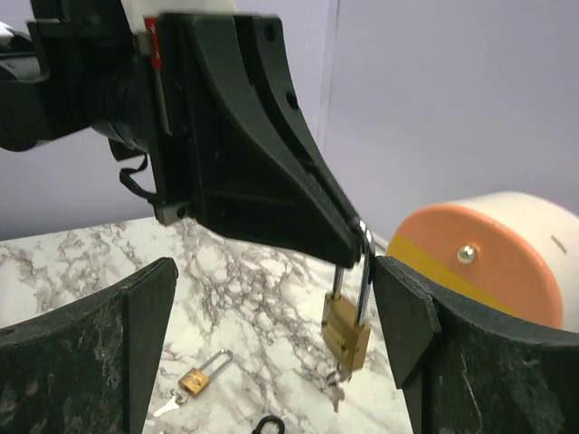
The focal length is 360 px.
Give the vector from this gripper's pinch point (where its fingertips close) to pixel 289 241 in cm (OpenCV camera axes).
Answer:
(0.6, -0.7, 2.4)

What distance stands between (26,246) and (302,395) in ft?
1.836

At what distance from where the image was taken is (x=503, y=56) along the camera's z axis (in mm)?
549

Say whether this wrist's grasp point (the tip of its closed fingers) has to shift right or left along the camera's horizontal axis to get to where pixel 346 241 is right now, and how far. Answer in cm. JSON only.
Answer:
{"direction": "right", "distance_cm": 3.0}

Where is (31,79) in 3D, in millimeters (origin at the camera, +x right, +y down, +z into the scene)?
(-155, -83, 210)

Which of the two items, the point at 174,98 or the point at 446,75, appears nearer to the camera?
the point at 174,98

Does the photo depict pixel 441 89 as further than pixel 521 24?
Yes

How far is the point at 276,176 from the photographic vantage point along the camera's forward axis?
0.160 meters

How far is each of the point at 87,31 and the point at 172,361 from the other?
41.0 cm

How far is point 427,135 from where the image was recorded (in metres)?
0.689

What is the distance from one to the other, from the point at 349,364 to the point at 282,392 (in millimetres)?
328

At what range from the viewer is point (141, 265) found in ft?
2.095

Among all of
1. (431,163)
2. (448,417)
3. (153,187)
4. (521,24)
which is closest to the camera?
(448,417)

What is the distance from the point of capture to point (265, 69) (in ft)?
0.527

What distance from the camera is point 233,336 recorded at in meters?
0.525

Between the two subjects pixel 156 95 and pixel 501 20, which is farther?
pixel 501 20

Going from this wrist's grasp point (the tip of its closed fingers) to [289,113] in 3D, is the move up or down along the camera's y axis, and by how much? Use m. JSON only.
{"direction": "up", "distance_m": 0.068}

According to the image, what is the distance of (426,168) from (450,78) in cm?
16.9

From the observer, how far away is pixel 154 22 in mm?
140

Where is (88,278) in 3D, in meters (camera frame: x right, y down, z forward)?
(-0.340, 0.100, 0.592)

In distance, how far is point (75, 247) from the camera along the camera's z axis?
65.8cm

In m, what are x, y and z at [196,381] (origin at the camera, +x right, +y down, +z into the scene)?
(-0.118, 0.203, 0.441)

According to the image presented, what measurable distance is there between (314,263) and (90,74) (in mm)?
552

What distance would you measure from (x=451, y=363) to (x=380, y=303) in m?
0.060

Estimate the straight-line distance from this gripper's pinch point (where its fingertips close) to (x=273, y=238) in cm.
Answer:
2.8

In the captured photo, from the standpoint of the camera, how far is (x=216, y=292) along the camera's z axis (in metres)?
0.603

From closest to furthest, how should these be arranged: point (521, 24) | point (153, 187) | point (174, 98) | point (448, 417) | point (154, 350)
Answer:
point (448, 417), point (154, 350), point (174, 98), point (521, 24), point (153, 187)
